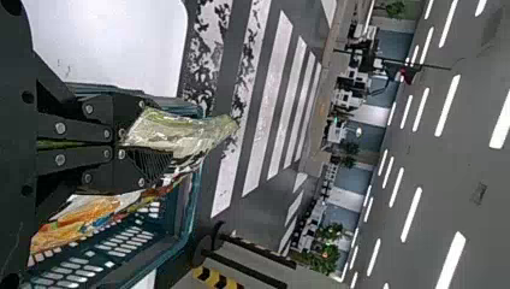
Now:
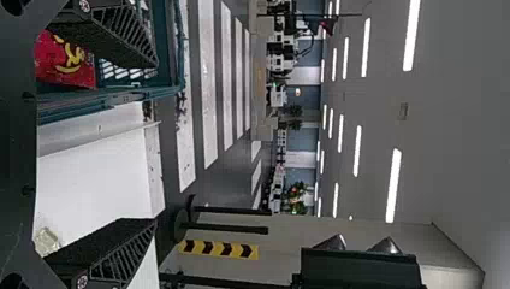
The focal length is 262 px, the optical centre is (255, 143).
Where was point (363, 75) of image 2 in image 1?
[438, 134]
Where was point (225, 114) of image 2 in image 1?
[277, 143]
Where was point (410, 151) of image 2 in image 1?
[478, 242]
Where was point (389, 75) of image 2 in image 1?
[470, 145]
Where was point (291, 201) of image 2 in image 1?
[325, 242]
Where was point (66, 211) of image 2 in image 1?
out of view
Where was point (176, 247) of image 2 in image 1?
[192, 271]
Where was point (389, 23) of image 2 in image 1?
[482, 87]
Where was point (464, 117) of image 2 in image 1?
out of view
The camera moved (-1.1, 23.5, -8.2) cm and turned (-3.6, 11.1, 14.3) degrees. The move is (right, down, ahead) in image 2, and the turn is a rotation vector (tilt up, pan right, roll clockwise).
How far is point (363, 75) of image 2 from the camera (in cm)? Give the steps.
Same point in image 1: (438, 134)
Lens distortion: small
With the camera's turn undone = (438, 134) rotated by (3.6, -11.1, -14.3) degrees = (364, 84)
Parallax in y = 84 − 75 = 9 px, too small to triangulate
Estimated depth ≈ 593.6 cm
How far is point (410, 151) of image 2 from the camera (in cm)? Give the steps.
Same point in image 1: (478, 242)
Lens distortion: small
With the camera's turn undone = (478, 242) rotated by (3.6, -11.1, -14.3) degrees = (412, 169)
Parallax in y = 169 − 151 = 18 px
Pixels from centre = 169 − 143 = 26 px
Depth = (focal length × move down − pixels from centre × move ahead) ÷ parallax = (262 × 23.5 − 26 × (-8.2)) ÷ 18 = (6157 − (-213.2)) ÷ 18 = 6370.2 ÷ 18 = 353.9 cm
